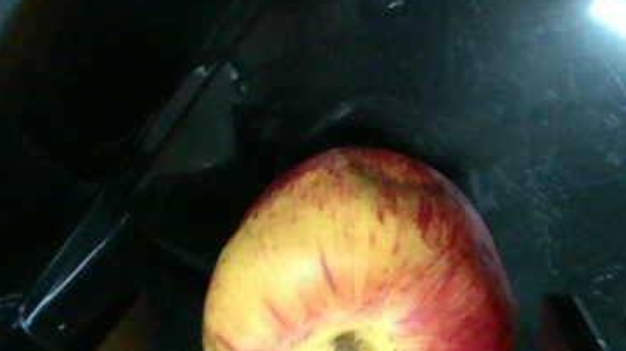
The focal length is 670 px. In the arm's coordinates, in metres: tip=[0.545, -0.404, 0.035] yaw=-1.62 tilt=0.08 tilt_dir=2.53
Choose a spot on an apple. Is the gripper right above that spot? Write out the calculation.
Apple: at (357, 315)
Spot straight below the gripper: (345, 333)
Offset right in the image ~ 0.006 m
Offset up in the image ~ 0.020 m
Image right, in the arm's axes = (cos(yaw), sin(yaw)) = (cos(-1.62), sin(-1.62)) = (-0.049, -0.999)
Image up, in the arm's axes = (-sin(yaw), cos(yaw)) = (0.999, -0.049)
Move = offset right * image right + offset up * image up = 0.006 * (-0.049, -0.999) + 0.020 * (0.999, -0.049) = (0.020, -0.007) m
Target = tip + move = (0.545, -0.404) + (0.020, -0.007) = (0.565, -0.411) m
Length of the move = sqrt(0.020**2 + (-0.007)**2) = 0.021 m
Lined up (within 0.02 m)? 0.021 >= 0.02, so no
